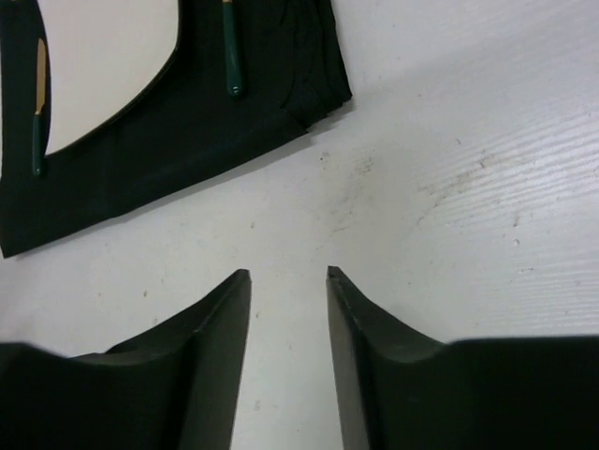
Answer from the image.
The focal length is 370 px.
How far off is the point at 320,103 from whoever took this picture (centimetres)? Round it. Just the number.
23
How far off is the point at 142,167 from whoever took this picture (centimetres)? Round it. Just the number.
33
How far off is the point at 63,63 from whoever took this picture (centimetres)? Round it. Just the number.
40
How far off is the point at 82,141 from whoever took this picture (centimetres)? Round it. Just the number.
38
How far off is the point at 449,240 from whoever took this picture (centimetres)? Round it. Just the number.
20
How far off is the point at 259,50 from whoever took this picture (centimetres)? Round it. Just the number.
27
